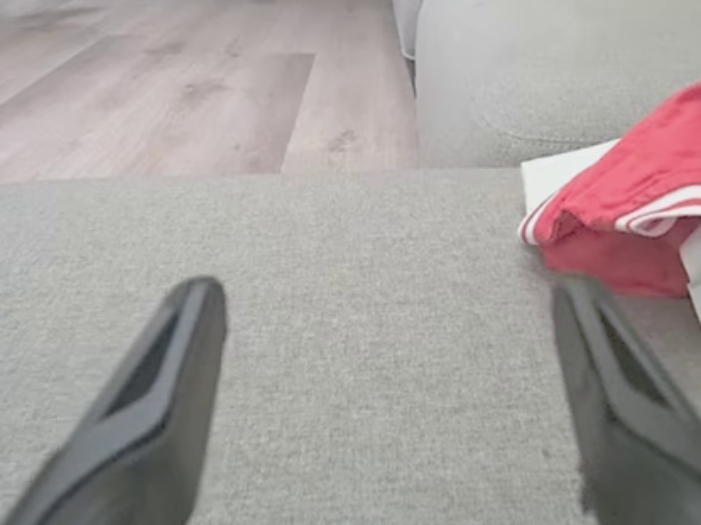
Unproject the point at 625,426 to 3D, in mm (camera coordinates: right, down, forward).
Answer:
(27, 16, 79)

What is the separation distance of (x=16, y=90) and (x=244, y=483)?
7.010 feet

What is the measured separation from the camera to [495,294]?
1.119 ft

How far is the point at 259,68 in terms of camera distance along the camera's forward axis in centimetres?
233.1

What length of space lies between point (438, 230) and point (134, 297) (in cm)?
14.6

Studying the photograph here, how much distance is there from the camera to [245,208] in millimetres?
441

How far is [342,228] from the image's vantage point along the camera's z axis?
41.2 centimetres

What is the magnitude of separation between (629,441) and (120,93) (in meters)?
2.17

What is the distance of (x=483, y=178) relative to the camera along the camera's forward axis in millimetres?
476

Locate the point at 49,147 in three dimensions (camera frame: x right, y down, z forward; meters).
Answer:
(-0.627, -0.242, 1.740)

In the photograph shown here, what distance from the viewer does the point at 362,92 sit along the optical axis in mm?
2122

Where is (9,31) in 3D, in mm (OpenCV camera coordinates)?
(-1177, -803, 2857)

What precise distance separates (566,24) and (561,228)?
2.347 feet

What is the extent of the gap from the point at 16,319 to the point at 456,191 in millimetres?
234

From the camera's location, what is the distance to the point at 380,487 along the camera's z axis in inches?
9.80

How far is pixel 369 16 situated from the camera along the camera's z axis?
3046 mm

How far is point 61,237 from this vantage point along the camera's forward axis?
16.52 inches

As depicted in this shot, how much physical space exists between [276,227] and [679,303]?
0.638 ft
